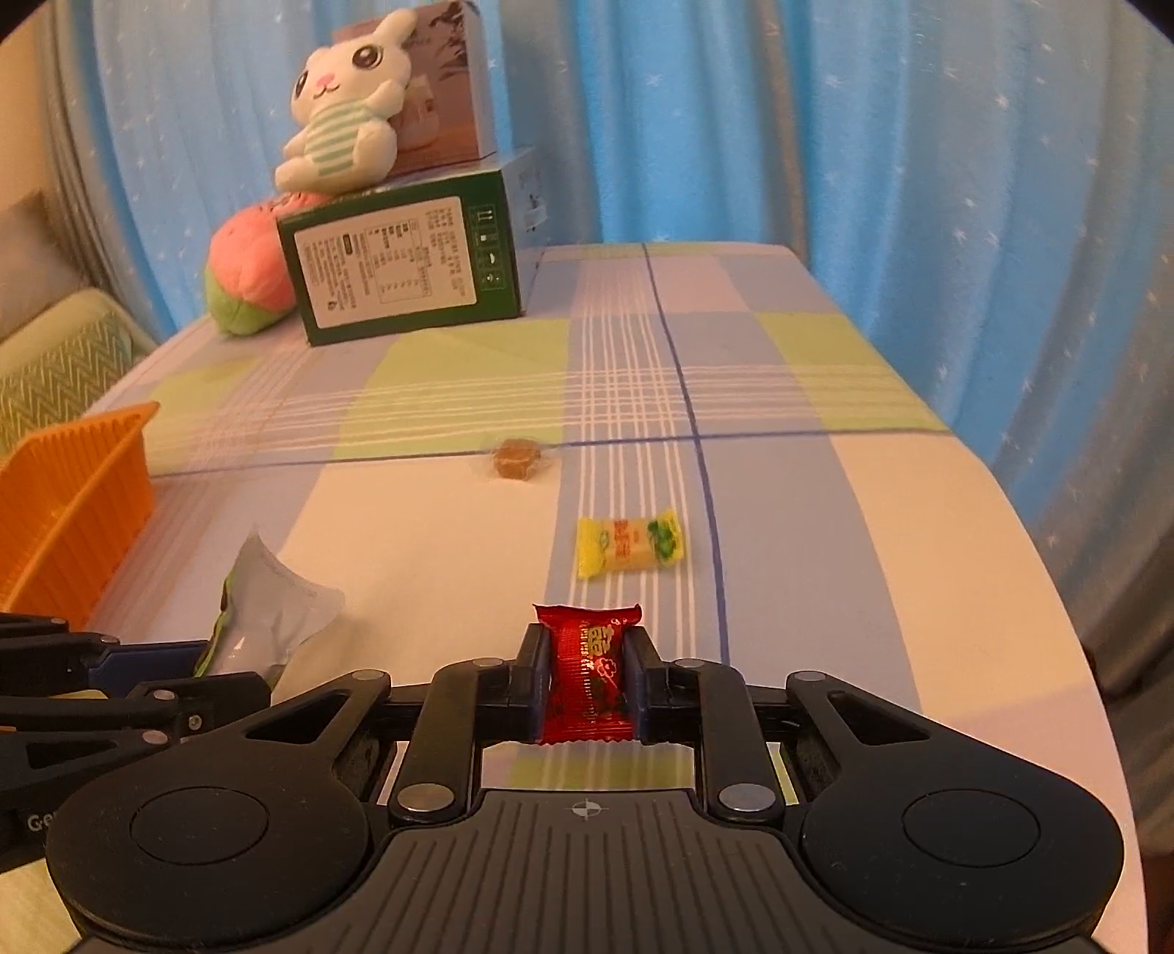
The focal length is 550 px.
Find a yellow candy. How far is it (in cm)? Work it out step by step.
Position in the image: (630, 547)
Opposite edges: (575, 550), (684, 539)
Span in pixels = √((684 − 575)² + (550 − 539)²) = 110 px
Actual span ≈ 4.7 cm
Depth = focal length × actual span ÷ span in pixels = 550 × 4.7 ÷ 110 = 23.5 cm
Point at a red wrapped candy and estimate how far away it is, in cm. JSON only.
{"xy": [587, 674], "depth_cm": 12.9}
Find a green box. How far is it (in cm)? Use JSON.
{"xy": [403, 267], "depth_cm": 40.5}
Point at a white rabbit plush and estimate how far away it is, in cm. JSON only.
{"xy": [344, 110], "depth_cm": 34.2}
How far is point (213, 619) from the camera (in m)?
0.23
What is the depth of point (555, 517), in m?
0.26
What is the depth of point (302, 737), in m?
0.07
